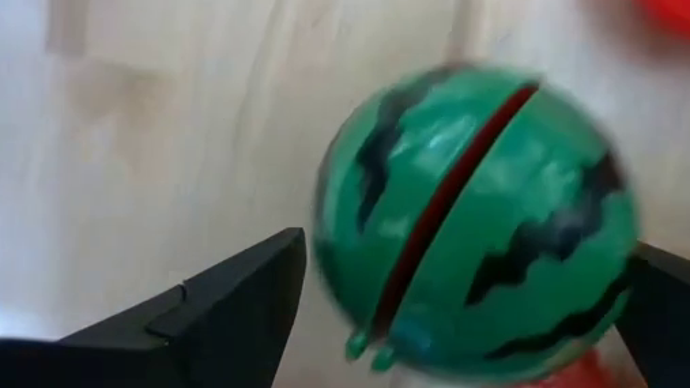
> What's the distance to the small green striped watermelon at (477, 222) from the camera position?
~0.068 meters
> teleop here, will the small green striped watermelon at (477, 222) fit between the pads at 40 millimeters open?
nope
